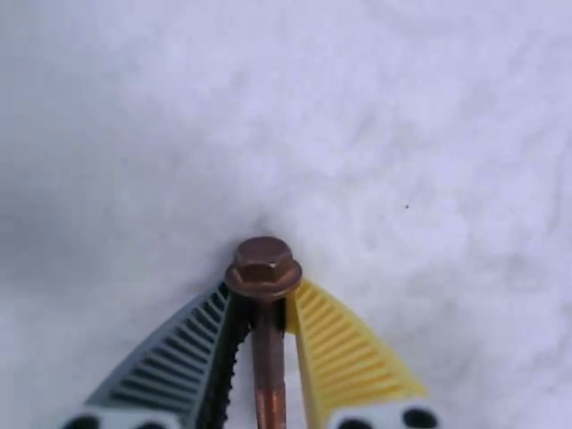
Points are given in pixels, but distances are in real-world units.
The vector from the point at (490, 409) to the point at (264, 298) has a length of 9.5 cm.
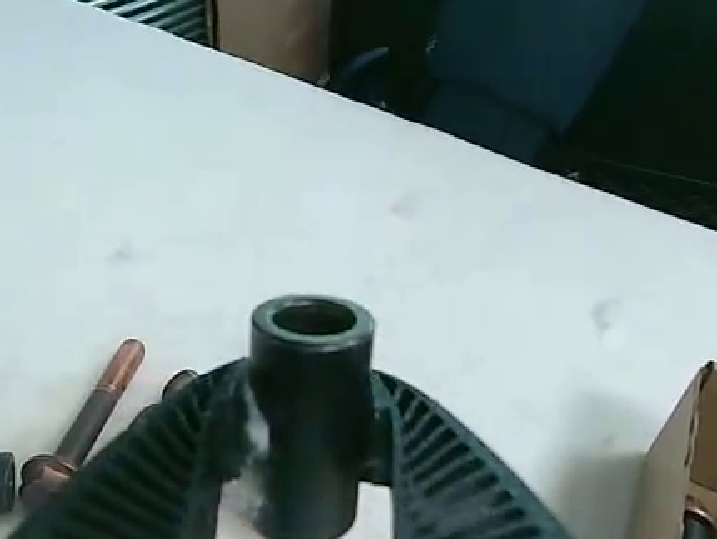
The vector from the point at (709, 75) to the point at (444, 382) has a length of 51.9 cm.
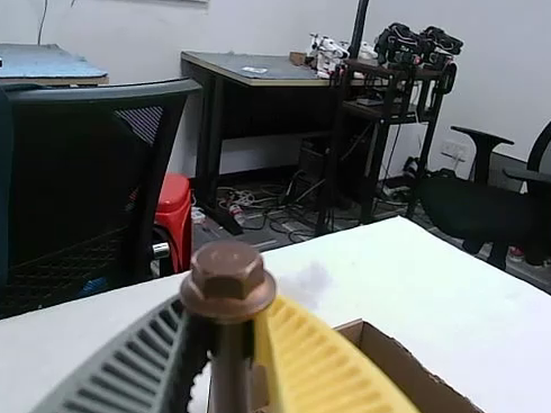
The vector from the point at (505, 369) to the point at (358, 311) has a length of 14.5 cm.
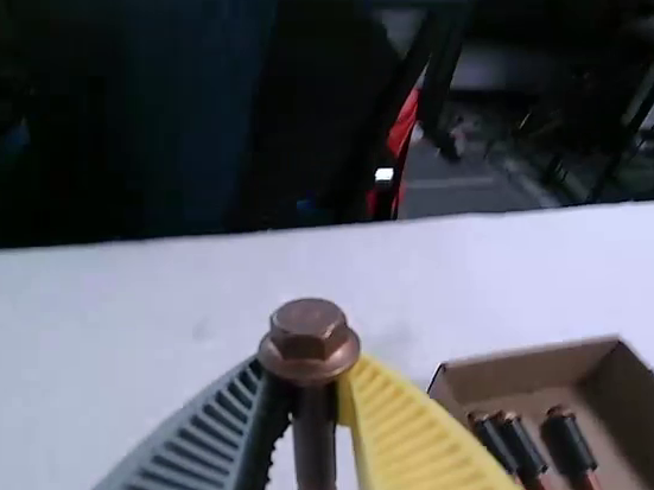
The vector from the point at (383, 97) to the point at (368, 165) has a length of 12.0 cm.
